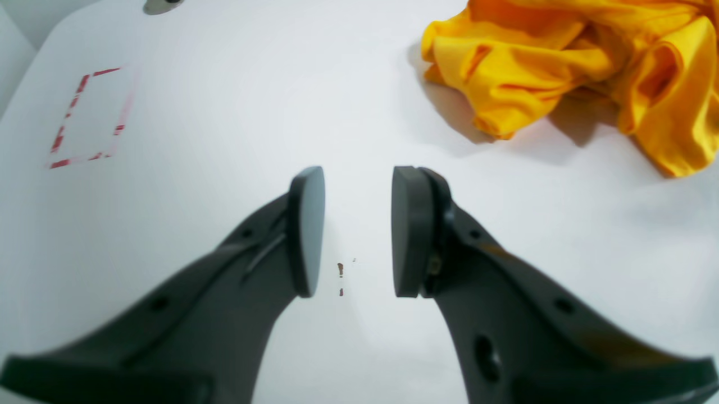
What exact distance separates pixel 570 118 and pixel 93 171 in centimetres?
44.4

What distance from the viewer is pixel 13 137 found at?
0.365 metres

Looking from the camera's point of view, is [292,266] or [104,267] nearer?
[292,266]

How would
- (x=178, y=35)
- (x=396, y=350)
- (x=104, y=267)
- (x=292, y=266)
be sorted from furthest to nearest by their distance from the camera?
(x=178, y=35)
(x=104, y=267)
(x=396, y=350)
(x=292, y=266)

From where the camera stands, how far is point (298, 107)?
0.981 feet

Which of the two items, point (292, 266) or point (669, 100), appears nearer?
point (292, 266)

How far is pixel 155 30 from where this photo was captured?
1.402 feet

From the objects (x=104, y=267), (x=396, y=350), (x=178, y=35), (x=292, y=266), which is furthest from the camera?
(x=178, y=35)

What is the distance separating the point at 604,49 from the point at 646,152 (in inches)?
3.10

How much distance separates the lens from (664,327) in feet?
0.536

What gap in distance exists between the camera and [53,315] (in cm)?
23.5

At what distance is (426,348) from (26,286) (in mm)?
333

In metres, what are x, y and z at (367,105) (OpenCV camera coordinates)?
(0.003, -0.092, 0.283)

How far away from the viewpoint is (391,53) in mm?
312

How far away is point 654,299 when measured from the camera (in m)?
0.171

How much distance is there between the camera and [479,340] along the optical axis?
0.075 m

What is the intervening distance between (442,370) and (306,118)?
233 mm

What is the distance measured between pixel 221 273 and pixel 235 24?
0.434 m

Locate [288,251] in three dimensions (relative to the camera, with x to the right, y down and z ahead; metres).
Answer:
(-0.022, 0.014, 0.090)

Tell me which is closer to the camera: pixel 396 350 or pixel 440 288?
pixel 440 288

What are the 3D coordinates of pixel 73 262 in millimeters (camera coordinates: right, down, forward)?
(-249, 49, 256)

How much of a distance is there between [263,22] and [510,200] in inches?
14.43

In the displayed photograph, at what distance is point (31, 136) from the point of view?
35.9 cm
